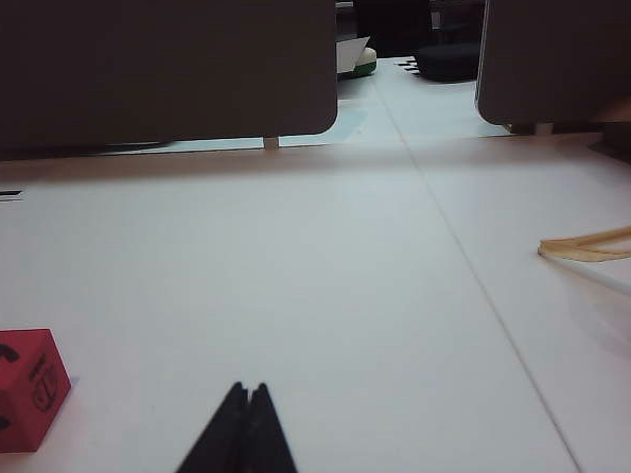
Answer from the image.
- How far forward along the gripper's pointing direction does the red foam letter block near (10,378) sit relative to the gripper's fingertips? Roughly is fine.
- 0.11 m
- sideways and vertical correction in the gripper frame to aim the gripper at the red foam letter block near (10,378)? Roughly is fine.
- Left by 0.15 m; down by 0.13 m
